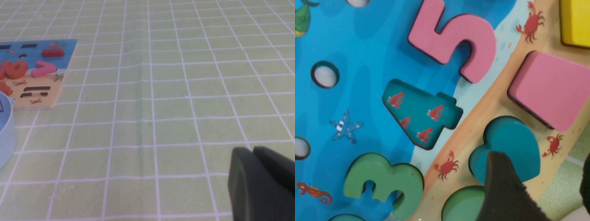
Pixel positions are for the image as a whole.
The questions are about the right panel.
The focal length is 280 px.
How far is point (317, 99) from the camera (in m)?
0.129
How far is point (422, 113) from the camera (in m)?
0.138
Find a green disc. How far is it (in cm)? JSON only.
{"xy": [463, 207], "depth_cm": 14.3}
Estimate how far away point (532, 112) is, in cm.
13.4
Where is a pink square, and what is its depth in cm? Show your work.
Pixel: (550, 90)
Edges: (535, 116), (567, 60)
Apparent size = √((567 − 535)² + (116 − 60)²) = 64 px
Physical size ≈ 2.9 cm
Distance = focal length × physical size ÷ apparent size = 280 × 2.9 ÷ 64 = 12.7 cm
